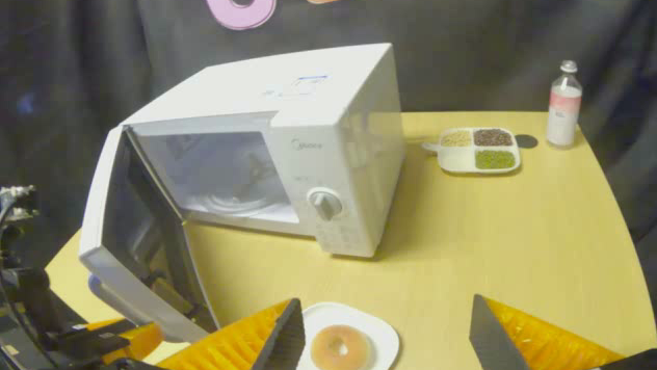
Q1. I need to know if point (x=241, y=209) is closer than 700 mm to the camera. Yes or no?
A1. Yes

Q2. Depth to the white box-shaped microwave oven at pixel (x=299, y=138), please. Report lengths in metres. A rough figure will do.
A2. Roughly 0.34 m

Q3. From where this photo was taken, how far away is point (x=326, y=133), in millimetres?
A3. Roughly 328 mm

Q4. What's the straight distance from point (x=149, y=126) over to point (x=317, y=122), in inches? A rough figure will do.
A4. Roughly 13 in

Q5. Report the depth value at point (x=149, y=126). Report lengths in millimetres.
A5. Roughly 474 mm

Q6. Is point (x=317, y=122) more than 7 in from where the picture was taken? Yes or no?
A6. Yes

